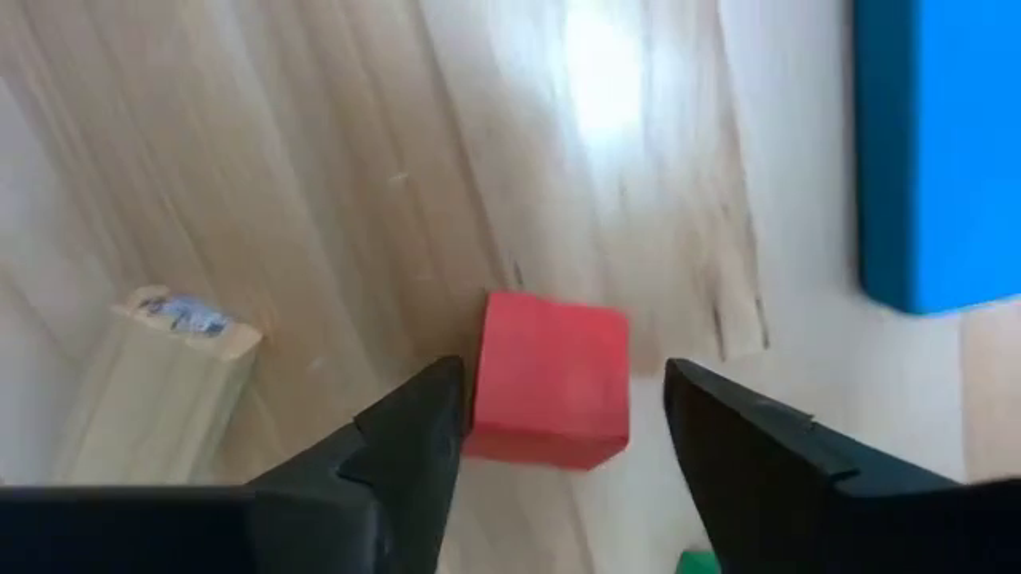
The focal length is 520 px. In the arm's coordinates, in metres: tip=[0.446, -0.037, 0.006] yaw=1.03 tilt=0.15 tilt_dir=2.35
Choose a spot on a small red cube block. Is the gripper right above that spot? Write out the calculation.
Small red cube block: pixel (551, 380)
Spot straight below the gripper: (567, 377)
Error right in the image ≈ -0.004 m
Error up in the image ≈ 0.003 m
Image right, in the arm's axes = (cos(yaw), sin(yaw)) = (cos(1.03), sin(1.03)) = (0.515, 0.857)
Image up, in the arm's axes = (-sin(yaw), cos(yaw)) = (-0.857, 0.515)
Move = error right · image right + error up · image up = -0.004 · (0.515, 0.857) + 0.003 · (-0.857, 0.515) = (-0.005, -0.002) m
Target = tip + move = (0.446, -0.037) + (-0.005, -0.002) = (0.441, -0.039) m
Distance to move = √((-0.005)² + (-0.002)²) = 0.005 m
Lined up (within 0.02 m)? 0.005 < 0.02, so yes
